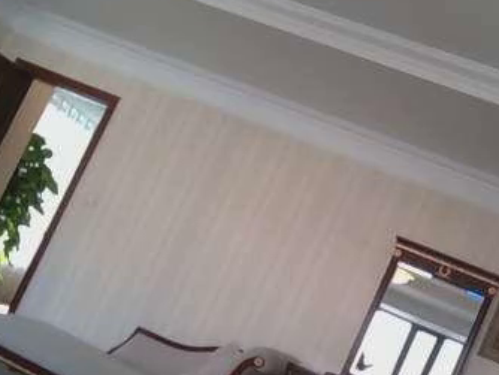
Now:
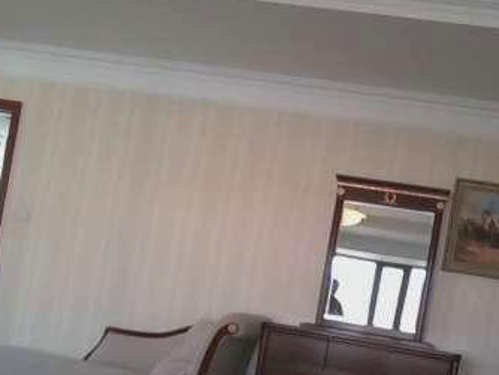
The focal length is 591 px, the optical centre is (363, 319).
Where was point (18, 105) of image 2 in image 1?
[116, 99]
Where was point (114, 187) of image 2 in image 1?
[182, 196]
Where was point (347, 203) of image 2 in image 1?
[400, 266]
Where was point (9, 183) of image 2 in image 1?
[87, 167]
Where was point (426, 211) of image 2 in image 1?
[477, 293]
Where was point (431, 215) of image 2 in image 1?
[480, 298]
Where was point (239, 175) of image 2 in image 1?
[303, 213]
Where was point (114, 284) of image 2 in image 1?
[156, 287]
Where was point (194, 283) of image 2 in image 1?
[233, 305]
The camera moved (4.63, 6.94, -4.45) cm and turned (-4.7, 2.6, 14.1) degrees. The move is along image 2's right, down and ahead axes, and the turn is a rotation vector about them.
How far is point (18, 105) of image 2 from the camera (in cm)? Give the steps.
Same point in image 1: (116, 99)
Lens distortion: small
Corrected for the turn = (116, 99) rotated by (4.7, -2.6, -14.1) degrees = (21, 112)
Shift in y = 112 - 105 = 7 px, too small to triangulate
Depth: about 408.9 cm
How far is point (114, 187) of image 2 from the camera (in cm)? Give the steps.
Same point in image 1: (182, 196)
Lens distortion: small
Corrected for the turn = (182, 196) rotated by (4.7, -2.6, -14.1) degrees = (117, 196)
Shift in y = 196 - 187 = 9 px, too small to triangulate
Depth: about 402.7 cm
